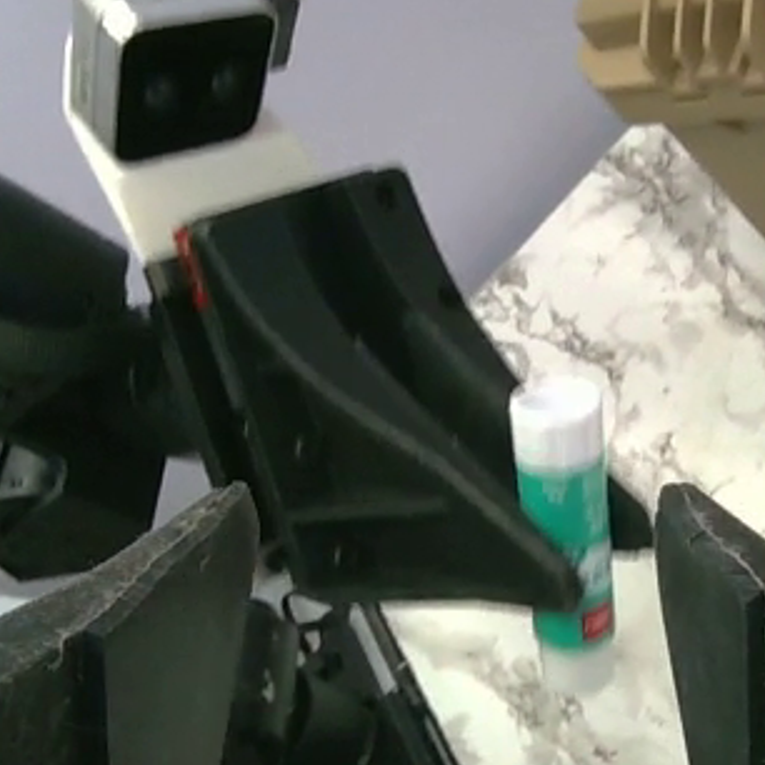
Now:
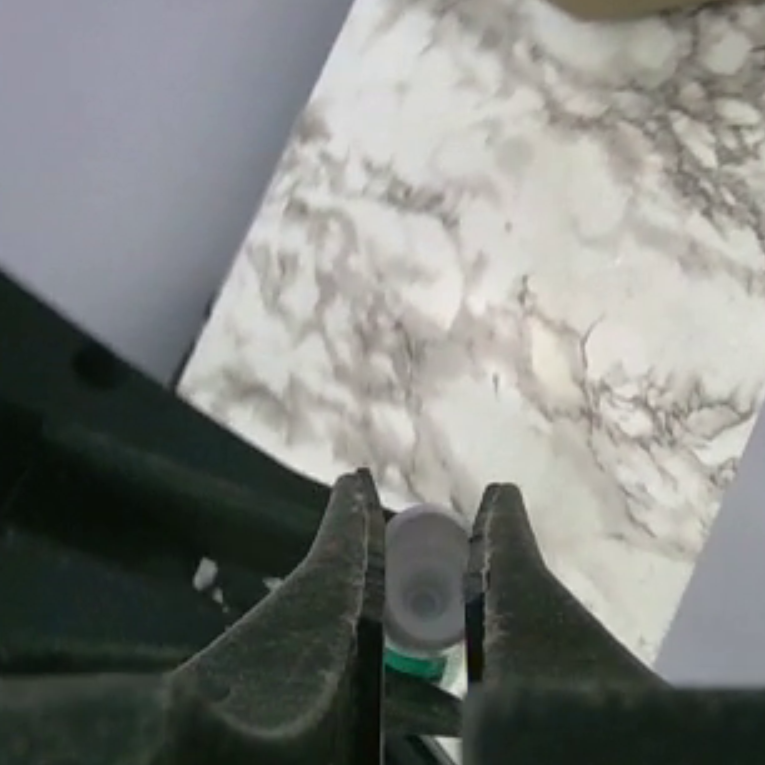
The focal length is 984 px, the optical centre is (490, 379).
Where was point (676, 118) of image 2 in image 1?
out of view
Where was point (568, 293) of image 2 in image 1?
[705, 454]
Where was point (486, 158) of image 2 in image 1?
[660, 332]
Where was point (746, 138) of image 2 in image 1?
out of view
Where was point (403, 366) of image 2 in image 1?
hidden
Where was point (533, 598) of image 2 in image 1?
on the gripper
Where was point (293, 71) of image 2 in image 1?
[508, 227]
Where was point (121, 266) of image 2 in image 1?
hidden
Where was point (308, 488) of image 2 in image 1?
moved
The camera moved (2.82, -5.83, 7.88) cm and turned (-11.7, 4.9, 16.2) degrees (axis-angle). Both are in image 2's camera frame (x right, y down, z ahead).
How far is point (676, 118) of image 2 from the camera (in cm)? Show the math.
Same point in image 1: out of view, so can't triangulate
Depth by eye: about 46.2 cm
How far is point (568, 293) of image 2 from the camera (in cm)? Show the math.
Same point in image 1: (705, 454)
Lens distortion: small
With the camera's turn undone = (705, 454) rotated by (11.7, -4.9, -16.2) degrees = (605, 204)
Shift in y = 204 - 293 = -89 px
Pixels from centre = 204 - 379 = -175 px
Depth = (focal length * move down - pixels from centre * move ahead) / shift = (984 * (-5.83) - (-175) * 7.88) / (-89) = (-5736.72 - (-1379)) / (-89) = -4357.72 / (-89) = 49.0 cm
